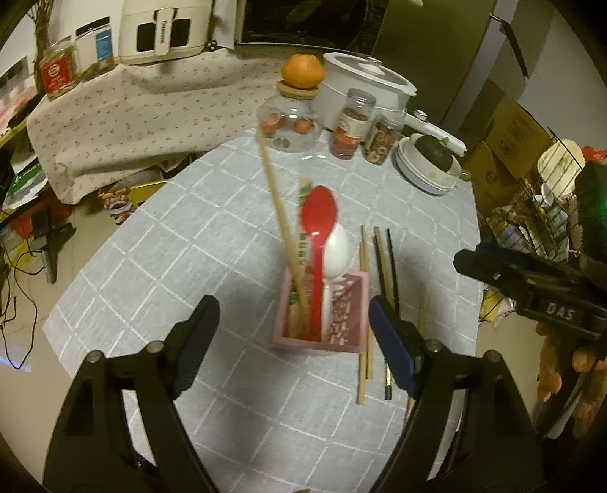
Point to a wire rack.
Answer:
(549,197)

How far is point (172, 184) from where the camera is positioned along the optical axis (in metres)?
0.355

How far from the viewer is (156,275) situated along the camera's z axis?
0.269m

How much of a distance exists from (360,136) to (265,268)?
325 millimetres

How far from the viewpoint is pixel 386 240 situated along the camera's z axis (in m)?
0.374

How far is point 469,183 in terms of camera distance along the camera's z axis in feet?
1.840

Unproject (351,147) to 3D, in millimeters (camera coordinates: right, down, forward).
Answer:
(120, -190, 448)

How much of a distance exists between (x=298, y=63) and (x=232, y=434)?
21.71 inches

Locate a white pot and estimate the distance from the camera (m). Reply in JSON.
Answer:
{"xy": [364, 87], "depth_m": 0.391}

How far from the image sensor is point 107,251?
0.268 metres

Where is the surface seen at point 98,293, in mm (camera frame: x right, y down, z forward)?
(-269, 76, 232)

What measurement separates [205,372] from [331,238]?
8.03 inches

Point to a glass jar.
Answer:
(292, 121)

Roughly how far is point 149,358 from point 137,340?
0.728 ft

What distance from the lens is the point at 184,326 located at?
84mm

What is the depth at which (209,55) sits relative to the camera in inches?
16.53

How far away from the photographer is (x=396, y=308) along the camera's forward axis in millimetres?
303

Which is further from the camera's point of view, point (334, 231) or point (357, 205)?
point (357, 205)

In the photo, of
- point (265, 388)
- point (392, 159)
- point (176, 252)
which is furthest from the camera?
point (392, 159)

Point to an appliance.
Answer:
(163, 34)

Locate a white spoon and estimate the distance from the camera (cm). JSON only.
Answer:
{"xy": [337, 251], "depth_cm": 19.2}

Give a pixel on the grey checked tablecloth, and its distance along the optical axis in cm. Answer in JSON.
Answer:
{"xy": [189, 247], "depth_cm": 30.1}

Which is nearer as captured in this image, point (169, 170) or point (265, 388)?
point (265, 388)
